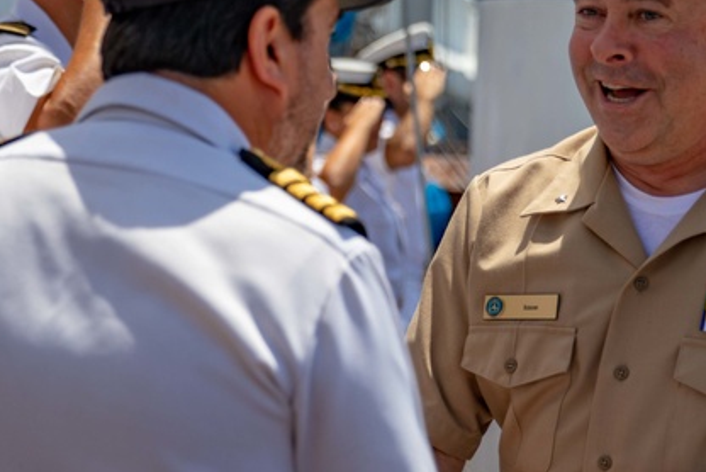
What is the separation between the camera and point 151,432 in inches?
52.1

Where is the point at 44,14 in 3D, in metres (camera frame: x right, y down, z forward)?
(-0.71, -0.51, 3.43)

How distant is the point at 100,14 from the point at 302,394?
1515 mm

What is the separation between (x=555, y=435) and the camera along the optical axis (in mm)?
2234

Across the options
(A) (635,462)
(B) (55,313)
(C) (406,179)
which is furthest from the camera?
(C) (406,179)

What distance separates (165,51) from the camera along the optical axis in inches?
57.1

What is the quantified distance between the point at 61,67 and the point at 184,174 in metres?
1.96

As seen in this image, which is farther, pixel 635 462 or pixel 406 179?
pixel 406 179

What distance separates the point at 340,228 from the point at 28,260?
29cm

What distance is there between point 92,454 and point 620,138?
1.18 meters

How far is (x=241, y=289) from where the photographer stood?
1.33m

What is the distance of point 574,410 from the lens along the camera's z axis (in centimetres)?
222

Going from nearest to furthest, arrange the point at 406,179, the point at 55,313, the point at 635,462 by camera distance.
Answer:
the point at 55,313
the point at 635,462
the point at 406,179

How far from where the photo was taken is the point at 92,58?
2.75 metres

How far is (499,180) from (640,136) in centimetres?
28

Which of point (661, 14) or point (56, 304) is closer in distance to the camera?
point (56, 304)

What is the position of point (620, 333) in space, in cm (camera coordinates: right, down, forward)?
(38, 14, 221)

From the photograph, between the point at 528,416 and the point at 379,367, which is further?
the point at 528,416

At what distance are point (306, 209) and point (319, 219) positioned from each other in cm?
2

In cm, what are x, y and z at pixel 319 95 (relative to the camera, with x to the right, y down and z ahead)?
(-3, -14, 155)

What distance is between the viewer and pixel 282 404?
1343 mm

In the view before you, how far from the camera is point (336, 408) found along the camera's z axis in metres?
1.35

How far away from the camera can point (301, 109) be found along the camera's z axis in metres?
1.52
